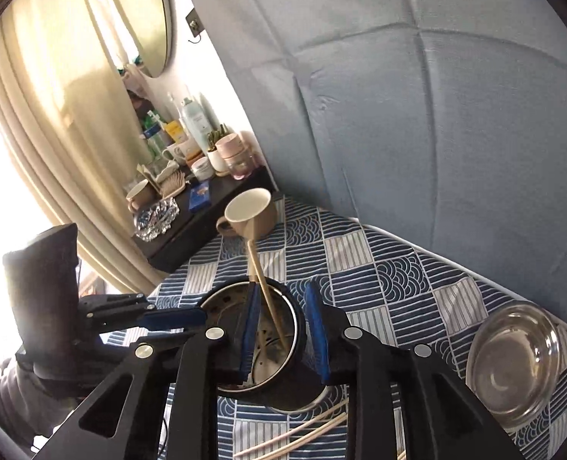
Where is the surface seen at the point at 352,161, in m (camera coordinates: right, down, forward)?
(0.102, -0.102, 0.330)

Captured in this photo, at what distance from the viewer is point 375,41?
0.552 feet

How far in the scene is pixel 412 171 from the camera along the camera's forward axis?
0.26m

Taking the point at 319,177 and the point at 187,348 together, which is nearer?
the point at 187,348

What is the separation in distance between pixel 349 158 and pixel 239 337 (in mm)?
309

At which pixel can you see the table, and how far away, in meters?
(349, 253), 0.385 meters

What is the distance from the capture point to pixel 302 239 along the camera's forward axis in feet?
1.45

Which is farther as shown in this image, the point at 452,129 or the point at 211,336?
the point at 452,129

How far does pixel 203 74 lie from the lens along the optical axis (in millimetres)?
450

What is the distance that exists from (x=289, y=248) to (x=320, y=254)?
0.205 feet

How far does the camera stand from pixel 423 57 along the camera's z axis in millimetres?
146

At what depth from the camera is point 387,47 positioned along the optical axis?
0.17 metres

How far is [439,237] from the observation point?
288mm

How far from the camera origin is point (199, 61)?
41.9 centimetres

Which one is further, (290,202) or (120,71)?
(120,71)

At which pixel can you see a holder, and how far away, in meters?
(285, 393), 0.161 meters

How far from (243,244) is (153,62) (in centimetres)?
67.9

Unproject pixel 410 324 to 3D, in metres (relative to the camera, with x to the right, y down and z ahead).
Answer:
(0.171, 0.126, 0.265)

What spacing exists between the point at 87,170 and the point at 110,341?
28.20 inches
